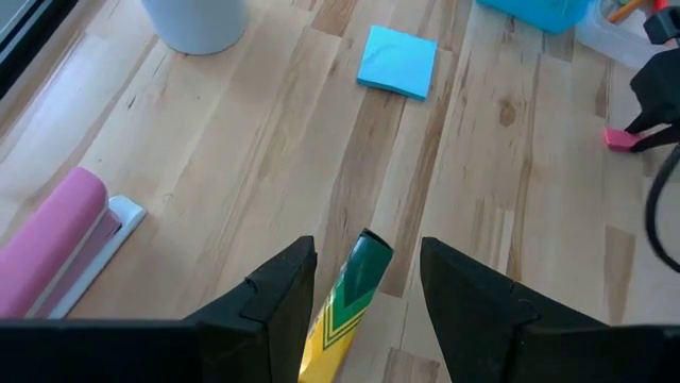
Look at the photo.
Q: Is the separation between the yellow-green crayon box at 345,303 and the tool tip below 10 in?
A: yes
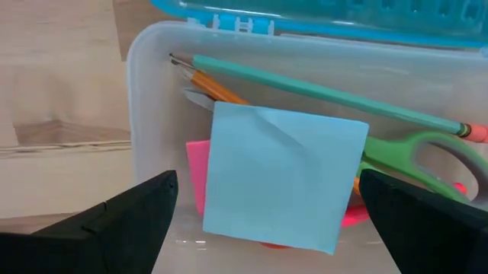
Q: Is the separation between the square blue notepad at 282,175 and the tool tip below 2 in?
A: yes
